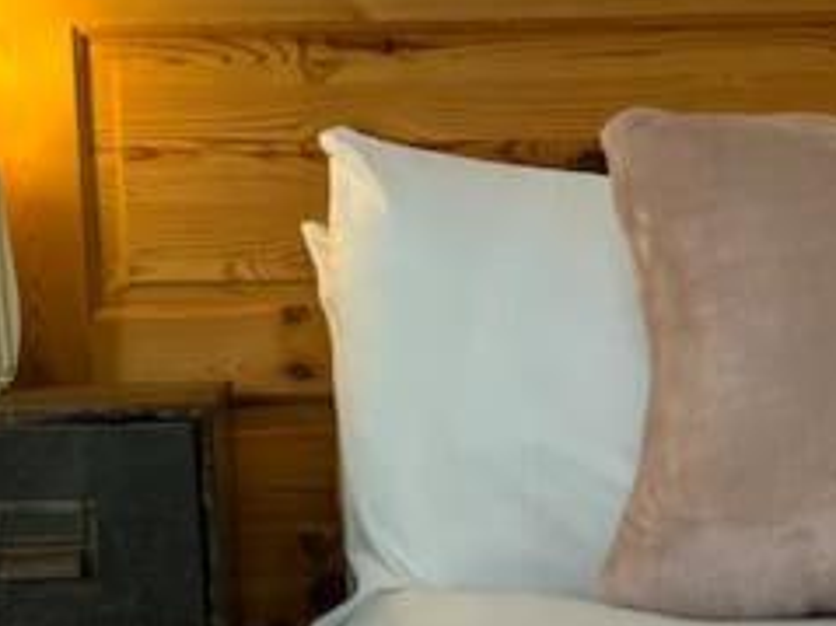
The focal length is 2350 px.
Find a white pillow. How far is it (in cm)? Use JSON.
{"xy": [477, 368], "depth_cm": 203.2}
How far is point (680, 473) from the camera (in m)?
1.887
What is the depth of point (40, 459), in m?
1.988
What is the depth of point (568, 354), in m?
2.027
